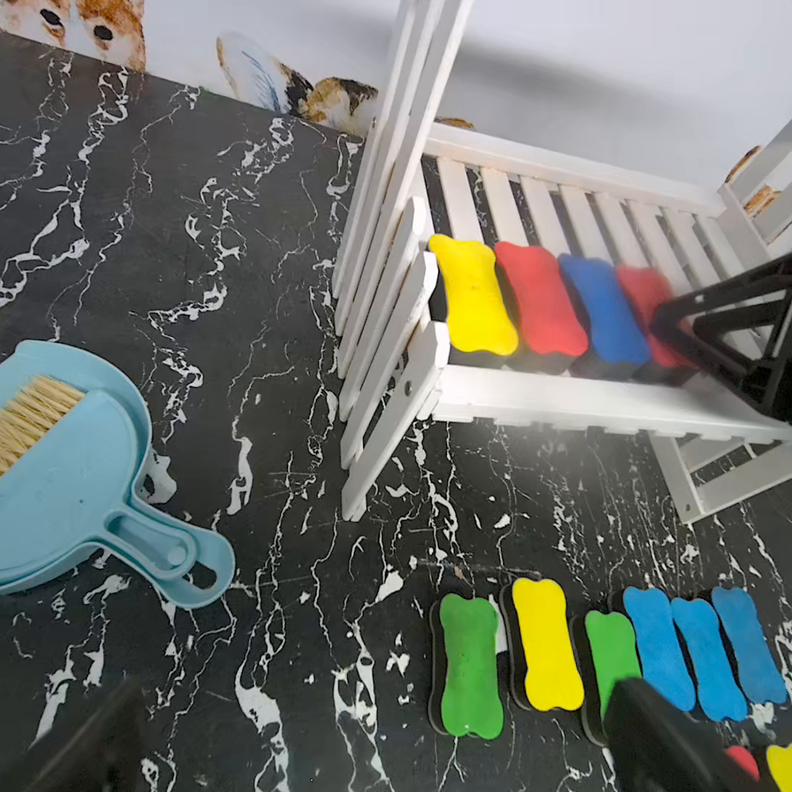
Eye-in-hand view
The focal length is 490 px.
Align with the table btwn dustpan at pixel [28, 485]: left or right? left
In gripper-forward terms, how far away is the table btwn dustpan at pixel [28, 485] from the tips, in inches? around 6.5 in
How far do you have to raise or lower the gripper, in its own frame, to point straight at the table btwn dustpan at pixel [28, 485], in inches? down by 2.4 in
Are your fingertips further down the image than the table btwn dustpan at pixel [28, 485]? yes
